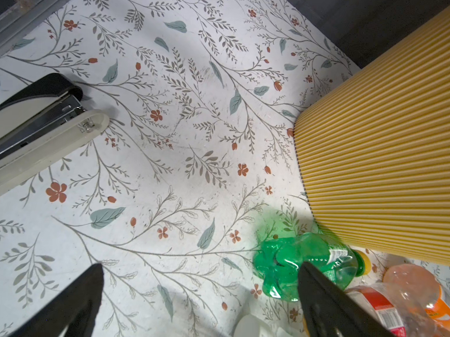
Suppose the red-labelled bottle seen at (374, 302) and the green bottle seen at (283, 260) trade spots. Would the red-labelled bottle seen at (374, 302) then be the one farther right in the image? No
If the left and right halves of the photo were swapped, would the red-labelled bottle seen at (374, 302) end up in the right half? No
